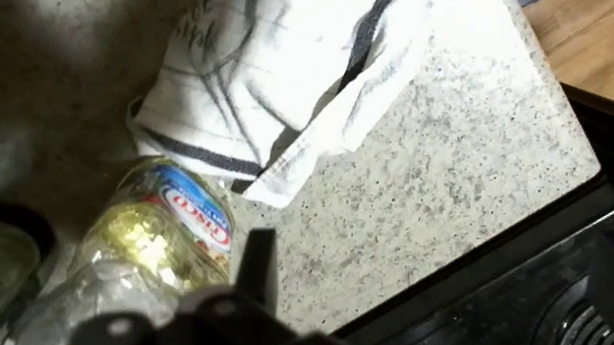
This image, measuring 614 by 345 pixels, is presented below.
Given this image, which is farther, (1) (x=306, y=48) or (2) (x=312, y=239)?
(2) (x=312, y=239)

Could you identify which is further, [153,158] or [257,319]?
[153,158]

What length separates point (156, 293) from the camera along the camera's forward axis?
1.075 ft

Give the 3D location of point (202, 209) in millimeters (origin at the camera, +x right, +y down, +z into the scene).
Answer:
(-80, 29, 450)

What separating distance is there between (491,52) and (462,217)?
0.148 meters

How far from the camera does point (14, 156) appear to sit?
1.601 feet

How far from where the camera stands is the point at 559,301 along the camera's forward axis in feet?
1.654

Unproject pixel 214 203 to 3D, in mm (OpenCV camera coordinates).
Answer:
(-75, 26, 474)

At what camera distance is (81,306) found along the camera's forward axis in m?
0.281

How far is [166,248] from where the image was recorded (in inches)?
14.38

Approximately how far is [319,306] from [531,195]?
22.0 centimetres

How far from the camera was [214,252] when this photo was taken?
1.357 ft

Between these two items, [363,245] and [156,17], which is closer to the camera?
[156,17]

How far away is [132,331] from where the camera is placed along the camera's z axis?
0.348ft

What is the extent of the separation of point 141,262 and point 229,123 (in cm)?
15.7

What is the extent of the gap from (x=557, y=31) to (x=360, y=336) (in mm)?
1074

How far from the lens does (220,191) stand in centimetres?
50.3
